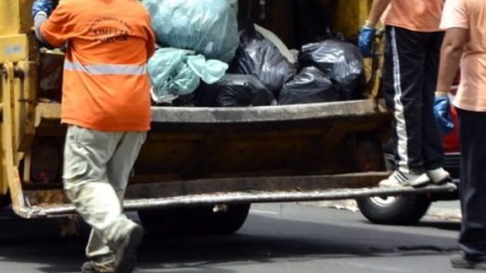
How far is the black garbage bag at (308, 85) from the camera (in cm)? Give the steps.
Edge pixels: (276, 98), (339, 94)
Real size: about 34.9 cm
Size in pixels = sqrt((339 - 276)^2 + (98 - 94)^2) = 63 px
Focal length: about 2430 px
Depth = focal length * real size / size in pixels = 2430 * 34.9 / 63 = 1346.1 cm
